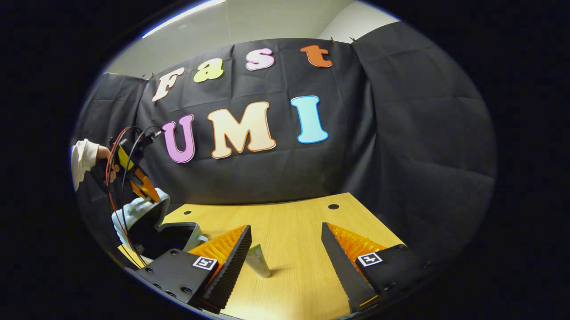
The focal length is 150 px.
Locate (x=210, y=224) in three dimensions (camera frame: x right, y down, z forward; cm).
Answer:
(-37.4, 34.1, 58.7)

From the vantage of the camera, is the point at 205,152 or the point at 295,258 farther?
the point at 205,152

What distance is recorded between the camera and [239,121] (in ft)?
2.381

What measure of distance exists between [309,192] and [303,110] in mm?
521

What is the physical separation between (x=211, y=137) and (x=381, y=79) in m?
1.088

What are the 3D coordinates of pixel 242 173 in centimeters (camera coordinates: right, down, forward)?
(-23.2, 5.2, 75.4)

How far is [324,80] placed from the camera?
696 mm

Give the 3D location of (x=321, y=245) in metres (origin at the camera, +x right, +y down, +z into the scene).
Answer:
(0.123, 0.306, 0.393)

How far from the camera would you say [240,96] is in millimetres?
710

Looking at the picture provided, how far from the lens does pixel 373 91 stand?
0.652 metres

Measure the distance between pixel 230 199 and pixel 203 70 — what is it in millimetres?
1024

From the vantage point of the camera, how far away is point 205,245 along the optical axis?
0.090 meters

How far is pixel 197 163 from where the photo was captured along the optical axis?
2.415 feet

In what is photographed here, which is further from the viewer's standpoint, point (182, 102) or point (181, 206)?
point (181, 206)

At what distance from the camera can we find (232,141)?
73.0 cm

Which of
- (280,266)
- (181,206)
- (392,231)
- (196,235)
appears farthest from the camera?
(181,206)

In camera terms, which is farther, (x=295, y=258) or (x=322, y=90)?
(x=322, y=90)

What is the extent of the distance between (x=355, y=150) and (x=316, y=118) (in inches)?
11.76

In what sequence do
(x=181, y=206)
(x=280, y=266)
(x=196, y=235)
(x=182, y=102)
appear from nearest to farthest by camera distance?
1. (x=280, y=266)
2. (x=196, y=235)
3. (x=182, y=102)
4. (x=181, y=206)

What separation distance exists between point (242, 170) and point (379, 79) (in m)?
1.038

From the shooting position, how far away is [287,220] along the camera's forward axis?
589 mm

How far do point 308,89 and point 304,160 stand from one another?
47.3cm

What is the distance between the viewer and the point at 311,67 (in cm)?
68.9
